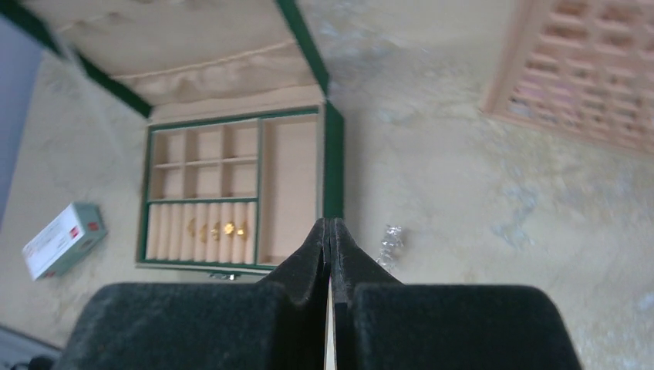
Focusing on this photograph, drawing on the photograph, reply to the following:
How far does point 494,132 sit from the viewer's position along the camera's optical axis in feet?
1.075

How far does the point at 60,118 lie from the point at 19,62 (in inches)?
5.56

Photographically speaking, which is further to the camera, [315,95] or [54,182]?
[54,182]

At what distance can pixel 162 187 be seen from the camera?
0.396 m

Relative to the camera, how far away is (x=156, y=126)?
38.9cm

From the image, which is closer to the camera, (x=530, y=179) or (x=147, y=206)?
(x=530, y=179)

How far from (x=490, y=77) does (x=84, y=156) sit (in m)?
0.571

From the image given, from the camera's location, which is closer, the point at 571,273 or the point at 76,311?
the point at 571,273

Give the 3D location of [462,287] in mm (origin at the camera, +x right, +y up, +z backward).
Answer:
(13, -10, -34)

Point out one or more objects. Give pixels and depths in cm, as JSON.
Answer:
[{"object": "small white carton", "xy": [63, 237], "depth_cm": 45.0}]

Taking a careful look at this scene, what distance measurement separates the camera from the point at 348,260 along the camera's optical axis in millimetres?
95

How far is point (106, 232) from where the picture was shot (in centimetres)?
47.2

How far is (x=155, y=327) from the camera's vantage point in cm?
3.2

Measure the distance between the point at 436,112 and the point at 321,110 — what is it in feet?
0.399

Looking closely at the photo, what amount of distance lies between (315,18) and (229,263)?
0.305 meters

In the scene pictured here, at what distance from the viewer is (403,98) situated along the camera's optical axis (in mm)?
361

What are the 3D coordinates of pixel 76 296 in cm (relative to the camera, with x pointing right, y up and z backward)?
(-36.9, -15.2, -47.7)

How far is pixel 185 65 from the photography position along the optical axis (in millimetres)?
325
